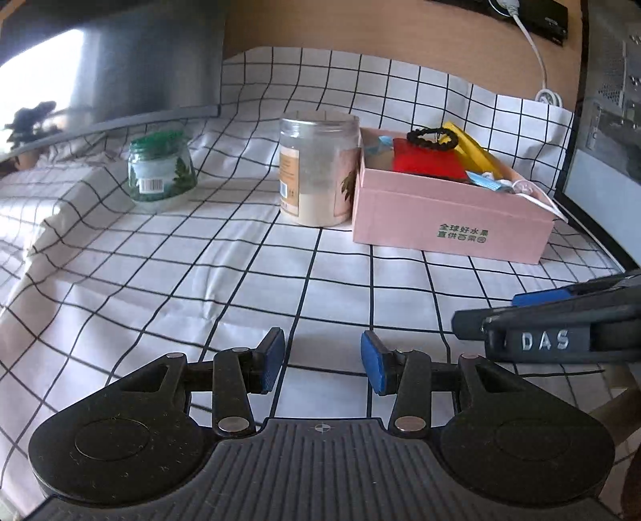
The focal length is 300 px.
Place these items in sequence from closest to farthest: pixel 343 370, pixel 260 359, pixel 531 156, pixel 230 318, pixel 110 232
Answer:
pixel 260 359 → pixel 343 370 → pixel 230 318 → pixel 110 232 → pixel 531 156

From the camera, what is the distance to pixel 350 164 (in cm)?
25.4

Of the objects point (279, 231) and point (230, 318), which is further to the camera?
point (279, 231)

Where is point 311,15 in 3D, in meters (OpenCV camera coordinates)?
(-0.016, -0.383, 0.341)

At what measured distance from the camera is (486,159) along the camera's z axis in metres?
0.282

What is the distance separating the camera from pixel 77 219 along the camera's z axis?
0.823 feet

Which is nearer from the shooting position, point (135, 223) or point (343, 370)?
point (343, 370)

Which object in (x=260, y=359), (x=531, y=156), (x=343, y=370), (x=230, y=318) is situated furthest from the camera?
(x=531, y=156)

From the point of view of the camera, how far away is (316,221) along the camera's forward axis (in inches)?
10.70

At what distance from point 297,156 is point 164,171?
0.136 metres

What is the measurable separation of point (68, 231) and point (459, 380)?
1.186ft

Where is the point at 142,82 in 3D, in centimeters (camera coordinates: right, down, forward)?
(-24.9, -25.5, 30.5)

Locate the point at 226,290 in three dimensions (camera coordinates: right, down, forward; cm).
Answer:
(-6.6, 1.7, 20.2)

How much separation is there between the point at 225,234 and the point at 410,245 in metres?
0.163

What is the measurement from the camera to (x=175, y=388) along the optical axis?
0.230 feet

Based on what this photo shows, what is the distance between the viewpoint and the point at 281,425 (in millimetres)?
61

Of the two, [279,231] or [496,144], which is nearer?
[279,231]

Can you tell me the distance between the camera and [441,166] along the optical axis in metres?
0.266

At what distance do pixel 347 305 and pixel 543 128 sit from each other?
1.418 feet

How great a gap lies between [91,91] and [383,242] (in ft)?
1.655

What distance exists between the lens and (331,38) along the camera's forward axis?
1.192 feet

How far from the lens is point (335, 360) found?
162 millimetres

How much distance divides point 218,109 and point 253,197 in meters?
0.126
